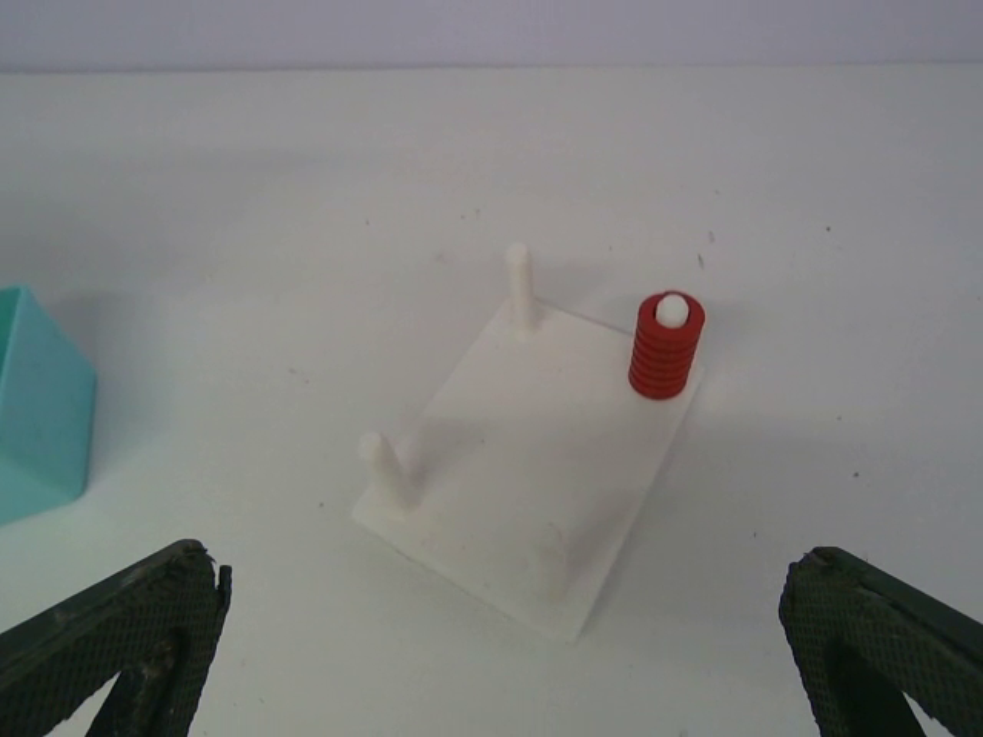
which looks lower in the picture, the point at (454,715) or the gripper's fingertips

The point at (454,715) is lower in the picture.

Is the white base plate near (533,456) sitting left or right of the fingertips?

Right, that's it.

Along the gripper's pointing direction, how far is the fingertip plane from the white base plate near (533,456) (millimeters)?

Roughly 185mm ahead of the tips.

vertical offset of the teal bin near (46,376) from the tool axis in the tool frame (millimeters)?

Move 77mm down.

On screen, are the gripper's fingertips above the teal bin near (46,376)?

No.

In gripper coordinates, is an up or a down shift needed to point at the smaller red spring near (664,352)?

Go down.

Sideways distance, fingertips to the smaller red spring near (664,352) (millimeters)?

That's 80mm right.

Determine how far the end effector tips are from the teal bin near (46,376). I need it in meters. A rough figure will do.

Something like 0.34m.

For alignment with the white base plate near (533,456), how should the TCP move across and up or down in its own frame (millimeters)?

Move 20mm right and 103mm down.

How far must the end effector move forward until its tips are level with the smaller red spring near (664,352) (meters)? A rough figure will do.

About 0.19m, forward only.

